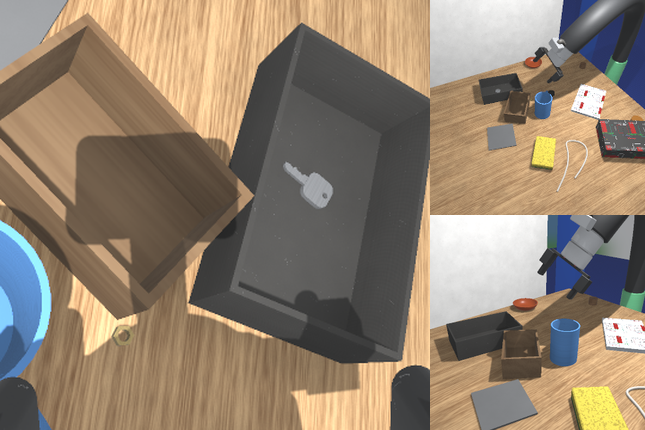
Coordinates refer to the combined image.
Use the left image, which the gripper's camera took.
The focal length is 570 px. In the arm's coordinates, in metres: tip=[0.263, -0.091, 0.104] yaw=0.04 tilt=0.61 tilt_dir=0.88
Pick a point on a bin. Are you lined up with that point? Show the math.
Bin: pixel (97, 165)
Where the gripper would land, going straight down: (76, 396)
Gap right in the picture ≈ 0.008 m
Gap up in the picture ≈ 0.122 m
Picture right, in the arm's axes = (cos(yaw), sin(yaw)) = (cos(0.04), sin(0.04)) = (0.999, 0.040)
Picture up, in the arm's axes = (-sin(yaw), cos(yaw)) = (-0.040, 0.999)
Move = gap right * picture right + gap up * picture up = 0.008 * (0.999, 0.040) + 0.122 * (-0.040, 0.999) = (0.003, 0.122) m
New position = tip + move = (0.263, -0.091) + (0.003, 0.122) = (0.266, 0.031) m
Distance to move = sqrt(0.003^2 + 0.122^2) = 0.122 m
Lined up (within 0.02 m)? 0.122 >= 0.02, so no
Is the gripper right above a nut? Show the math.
Nut: pixel (128, 336)
Where the gripper would land, going straight down: (76, 396)
Gap right in the picture ≈ 0.026 m
Gap up in the picture ≈ 0.029 m
Picture right, in the arm's axes = (cos(yaw), sin(yaw)) = (cos(0.04), sin(0.04)) = (0.999, 0.040)
Picture up, in the arm's axes = (-sin(yaw), cos(yaw)) = (-0.040, 0.999)
Move = gap right * picture right + gap up * picture up = 0.026 * (0.999, 0.040) + 0.029 * (-0.040, 0.999) = (0.025, 0.030) m
New position = tip + move = (0.263, -0.091) + (0.025, 0.030) = (0.288, -0.061) m
Distance to move = sqrt(0.025^2 + 0.030^2) = 0.039 m
Lined up (within 0.02 m)? 0.039 >= 0.02, so no
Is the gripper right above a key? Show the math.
Key: pixel (311, 186)
Where the gripper would land, going straight down: (76, 396)
Gap right in the picture ≈ 0.147 m
Gap up in the picture ≈ 0.123 m
Picture right, in the arm's axes = (cos(yaw), sin(yaw)) = (cos(0.04), sin(0.04)) = (0.999, 0.040)
Picture up, in the arm's axes = (-sin(yaw), cos(yaw)) = (-0.040, 0.999)
Move = gap right * picture right + gap up * picture up = 0.147 * (0.999, 0.040) + 0.123 * (-0.040, 0.999) = (0.142, 0.129) m
New position = tip + move = (0.263, -0.091) + (0.142, 0.129) = (0.405, 0.038) m
Distance to move = sqrt(0.142^2 + 0.129^2) = 0.192 m
Lined up (within 0.02 m)? 0.192 >= 0.02, so no
